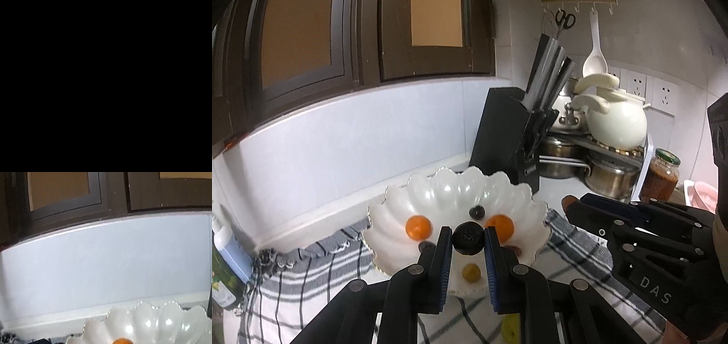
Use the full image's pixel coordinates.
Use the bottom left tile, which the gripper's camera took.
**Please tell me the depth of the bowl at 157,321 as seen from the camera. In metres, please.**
About 0.39 m from the camera.

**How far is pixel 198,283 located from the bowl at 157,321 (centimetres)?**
It's about 15 cm.

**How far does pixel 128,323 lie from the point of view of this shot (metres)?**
0.40 m, roughly.

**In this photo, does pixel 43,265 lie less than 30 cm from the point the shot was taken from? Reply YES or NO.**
NO

